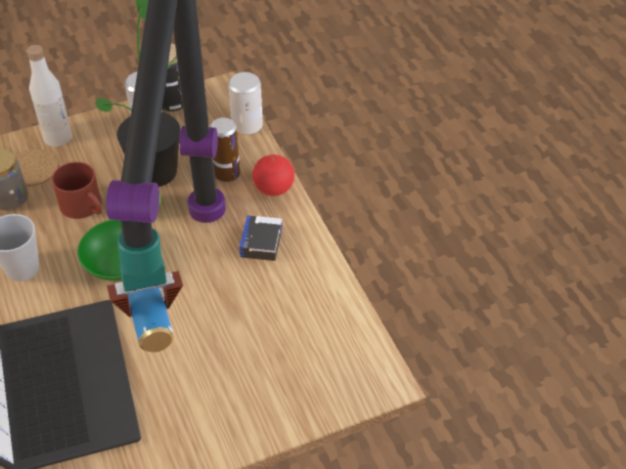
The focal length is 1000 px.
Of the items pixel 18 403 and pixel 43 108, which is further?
pixel 43 108

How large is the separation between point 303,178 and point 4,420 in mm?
1825

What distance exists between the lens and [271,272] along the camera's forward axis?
1.864 m

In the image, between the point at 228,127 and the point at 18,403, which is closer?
the point at 18,403

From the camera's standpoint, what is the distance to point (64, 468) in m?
1.599

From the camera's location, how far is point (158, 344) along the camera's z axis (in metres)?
1.489

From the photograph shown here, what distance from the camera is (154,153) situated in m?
1.392

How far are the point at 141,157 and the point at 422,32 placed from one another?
103.47 inches

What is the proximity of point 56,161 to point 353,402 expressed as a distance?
2.722ft

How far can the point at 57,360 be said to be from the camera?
5.647ft

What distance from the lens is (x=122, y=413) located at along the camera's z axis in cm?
165.1

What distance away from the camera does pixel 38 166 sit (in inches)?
80.60

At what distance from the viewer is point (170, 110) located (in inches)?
84.77

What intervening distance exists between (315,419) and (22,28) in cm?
271.4

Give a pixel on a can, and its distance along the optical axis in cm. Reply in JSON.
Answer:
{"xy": [245, 103], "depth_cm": 204.1}

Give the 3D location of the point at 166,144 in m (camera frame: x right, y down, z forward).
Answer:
(-0.283, -0.175, 1.933)

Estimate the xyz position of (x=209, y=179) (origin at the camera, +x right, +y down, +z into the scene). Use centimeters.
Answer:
(-19.5, -10.4, 188.0)

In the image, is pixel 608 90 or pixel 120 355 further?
pixel 608 90
